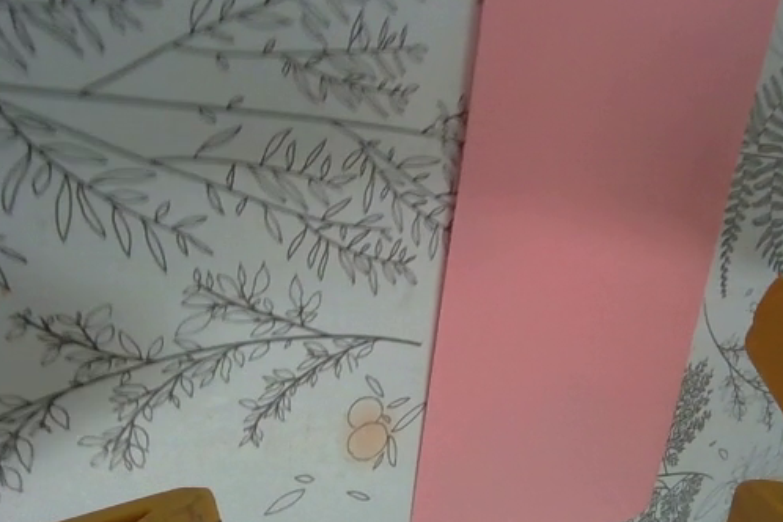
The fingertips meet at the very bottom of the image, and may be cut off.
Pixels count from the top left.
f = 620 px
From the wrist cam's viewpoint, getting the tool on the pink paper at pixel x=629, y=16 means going up.
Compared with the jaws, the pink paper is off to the right.
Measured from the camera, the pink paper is 0.156 metres away.
